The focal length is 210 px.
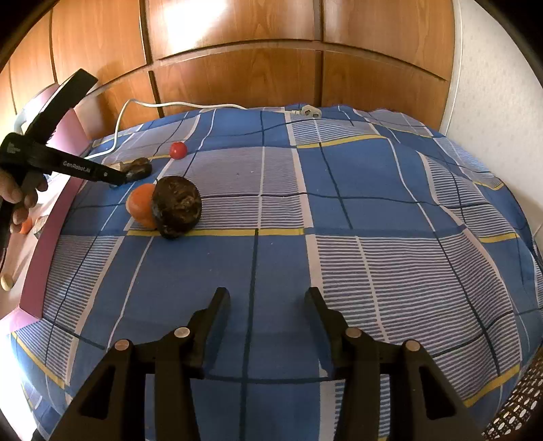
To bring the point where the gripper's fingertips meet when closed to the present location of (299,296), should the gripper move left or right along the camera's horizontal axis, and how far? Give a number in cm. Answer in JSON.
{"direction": "right", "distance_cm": 1.9}

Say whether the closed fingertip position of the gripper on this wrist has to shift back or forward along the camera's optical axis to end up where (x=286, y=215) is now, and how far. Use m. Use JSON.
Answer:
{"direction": "forward", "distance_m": 0.047}

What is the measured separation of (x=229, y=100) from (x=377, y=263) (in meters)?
0.463

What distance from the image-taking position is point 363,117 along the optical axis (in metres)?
0.360

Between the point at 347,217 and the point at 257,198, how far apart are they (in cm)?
8.3

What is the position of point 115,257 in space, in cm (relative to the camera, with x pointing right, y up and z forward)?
(-13.4, -1.8, 14.9)

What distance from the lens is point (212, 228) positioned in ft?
0.554

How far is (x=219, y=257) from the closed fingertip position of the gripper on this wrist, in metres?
0.046

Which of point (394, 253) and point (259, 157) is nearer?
point (394, 253)

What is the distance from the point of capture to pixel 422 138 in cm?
31.4

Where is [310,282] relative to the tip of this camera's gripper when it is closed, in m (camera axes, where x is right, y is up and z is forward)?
(0.027, 0.007, 0.003)

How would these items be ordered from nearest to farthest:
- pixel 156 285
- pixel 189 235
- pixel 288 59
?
pixel 156 285 < pixel 189 235 < pixel 288 59

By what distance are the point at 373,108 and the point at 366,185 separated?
365 mm

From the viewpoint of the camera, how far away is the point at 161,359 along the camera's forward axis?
2.28 inches

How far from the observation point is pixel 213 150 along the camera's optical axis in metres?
0.267

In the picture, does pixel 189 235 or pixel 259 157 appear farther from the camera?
pixel 259 157

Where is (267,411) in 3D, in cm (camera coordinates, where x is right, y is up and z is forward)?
(0.1, -8.7, 7.7)

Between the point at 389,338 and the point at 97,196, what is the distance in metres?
0.351

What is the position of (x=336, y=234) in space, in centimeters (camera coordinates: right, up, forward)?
(5.5, 0.2, 15.9)

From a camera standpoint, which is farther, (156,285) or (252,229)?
(252,229)

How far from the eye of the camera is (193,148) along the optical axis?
0.908ft

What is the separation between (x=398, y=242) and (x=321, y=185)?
0.314ft

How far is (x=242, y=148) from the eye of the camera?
10.40 inches

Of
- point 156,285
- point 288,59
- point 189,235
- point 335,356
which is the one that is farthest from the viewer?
point 288,59

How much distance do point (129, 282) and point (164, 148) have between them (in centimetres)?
24.6

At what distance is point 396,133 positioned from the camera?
1.032 ft

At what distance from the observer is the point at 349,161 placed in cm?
23.3
